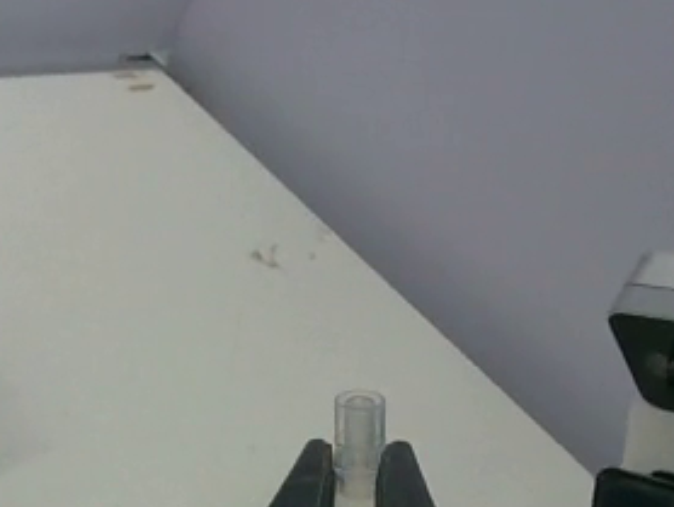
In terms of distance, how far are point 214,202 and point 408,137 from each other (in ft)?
0.59

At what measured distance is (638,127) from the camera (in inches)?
28.17

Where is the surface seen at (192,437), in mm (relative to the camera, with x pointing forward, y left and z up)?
(586, 89, -115)

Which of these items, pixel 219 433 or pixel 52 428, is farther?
pixel 219 433

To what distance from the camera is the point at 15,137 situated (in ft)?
2.48

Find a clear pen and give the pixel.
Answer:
(357, 457)

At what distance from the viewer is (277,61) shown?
92.3 centimetres

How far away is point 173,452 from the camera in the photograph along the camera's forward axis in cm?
57.0

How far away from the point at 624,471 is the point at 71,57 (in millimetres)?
777

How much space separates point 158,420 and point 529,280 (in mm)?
350

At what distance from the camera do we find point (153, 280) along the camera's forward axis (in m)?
0.69

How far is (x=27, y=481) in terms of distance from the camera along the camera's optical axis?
20.15 inches

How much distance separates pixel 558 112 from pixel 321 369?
27.8 centimetres

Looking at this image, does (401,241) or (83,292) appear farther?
(401,241)

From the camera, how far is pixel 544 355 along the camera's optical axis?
0.79 metres

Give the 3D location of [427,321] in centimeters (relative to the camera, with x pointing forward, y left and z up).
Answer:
(80.7, -7.8, -5.9)

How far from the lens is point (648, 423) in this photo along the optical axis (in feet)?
0.83

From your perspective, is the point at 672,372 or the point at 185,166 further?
the point at 185,166
